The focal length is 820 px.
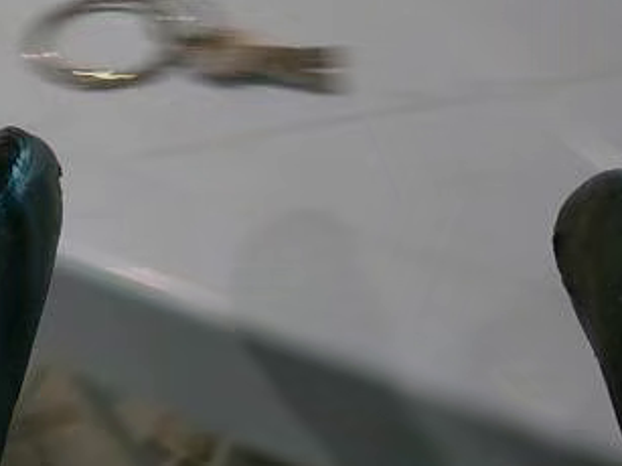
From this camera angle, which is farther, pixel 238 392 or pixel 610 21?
pixel 610 21

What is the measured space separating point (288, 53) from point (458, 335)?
96mm

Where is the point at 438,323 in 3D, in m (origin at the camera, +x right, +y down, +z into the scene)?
(0.024, 0.017, 0.160)

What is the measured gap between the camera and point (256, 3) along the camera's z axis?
23.6 centimetres

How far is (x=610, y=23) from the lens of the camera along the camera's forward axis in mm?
237

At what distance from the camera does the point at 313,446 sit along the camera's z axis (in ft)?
0.579

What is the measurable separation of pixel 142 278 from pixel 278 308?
28mm

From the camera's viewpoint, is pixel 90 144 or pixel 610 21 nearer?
pixel 90 144

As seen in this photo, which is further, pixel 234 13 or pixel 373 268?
pixel 234 13

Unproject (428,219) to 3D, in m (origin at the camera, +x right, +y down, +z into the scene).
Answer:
(0.025, -0.003, 0.179)

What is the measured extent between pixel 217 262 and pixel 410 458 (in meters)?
0.054

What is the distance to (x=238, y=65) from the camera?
21.3cm

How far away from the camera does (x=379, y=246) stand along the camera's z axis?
0.568 ft

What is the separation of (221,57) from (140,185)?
0.168 ft

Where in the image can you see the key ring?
[120, 39]

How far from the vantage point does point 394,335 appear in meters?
0.157

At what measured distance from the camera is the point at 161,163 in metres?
0.187

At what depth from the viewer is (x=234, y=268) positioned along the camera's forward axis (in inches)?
6.61
